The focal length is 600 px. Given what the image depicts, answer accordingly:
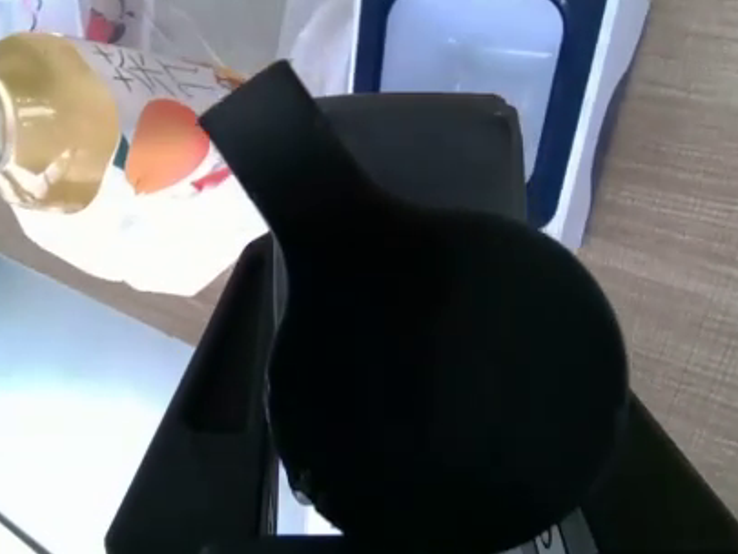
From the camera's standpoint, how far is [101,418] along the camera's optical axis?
5.124ft

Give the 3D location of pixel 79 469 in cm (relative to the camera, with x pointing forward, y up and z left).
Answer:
(163.2, -54.9, 82.7)

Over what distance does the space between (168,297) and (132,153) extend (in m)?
0.163

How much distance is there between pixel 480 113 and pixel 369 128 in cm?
1.8

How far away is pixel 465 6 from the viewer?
0.203 m

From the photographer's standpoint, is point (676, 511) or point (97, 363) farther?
point (97, 363)

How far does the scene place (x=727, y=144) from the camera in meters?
0.232

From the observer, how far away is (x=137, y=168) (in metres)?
0.232

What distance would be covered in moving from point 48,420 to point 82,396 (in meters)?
0.188

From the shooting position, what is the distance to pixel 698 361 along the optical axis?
0.807 feet

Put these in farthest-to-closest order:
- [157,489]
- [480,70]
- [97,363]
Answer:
[97,363]
[480,70]
[157,489]

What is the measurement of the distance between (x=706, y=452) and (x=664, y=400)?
0.084ft

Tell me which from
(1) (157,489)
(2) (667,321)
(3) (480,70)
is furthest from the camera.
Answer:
(2) (667,321)

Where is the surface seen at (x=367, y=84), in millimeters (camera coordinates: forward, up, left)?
(228, 73, 1)

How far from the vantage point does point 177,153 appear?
0.246 metres

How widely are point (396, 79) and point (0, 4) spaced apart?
0.794ft

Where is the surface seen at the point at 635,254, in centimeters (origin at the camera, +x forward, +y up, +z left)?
(25.1, 0.9, -10.8)

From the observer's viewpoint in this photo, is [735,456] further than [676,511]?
Yes

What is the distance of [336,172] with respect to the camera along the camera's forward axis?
60 mm

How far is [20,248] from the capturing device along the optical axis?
43.8 centimetres

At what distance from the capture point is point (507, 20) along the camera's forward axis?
199mm

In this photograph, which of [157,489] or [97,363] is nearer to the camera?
[157,489]

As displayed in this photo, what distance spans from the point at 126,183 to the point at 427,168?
0.584 ft
